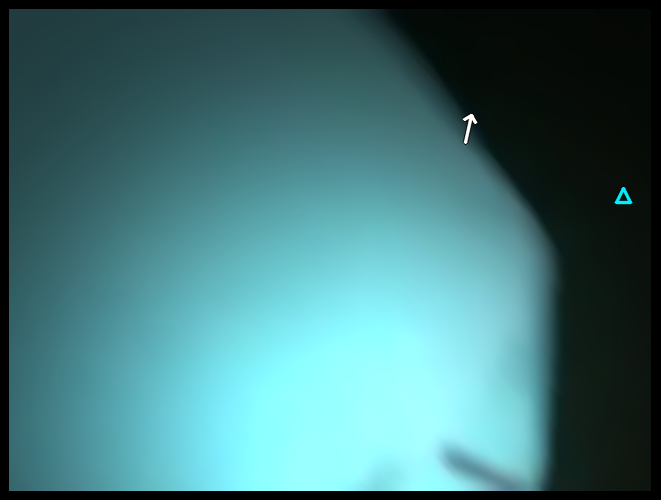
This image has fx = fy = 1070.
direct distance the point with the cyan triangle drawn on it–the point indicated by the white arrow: 3.0 cm
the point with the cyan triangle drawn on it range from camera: 19.5 cm
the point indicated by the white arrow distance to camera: 19.2 cm
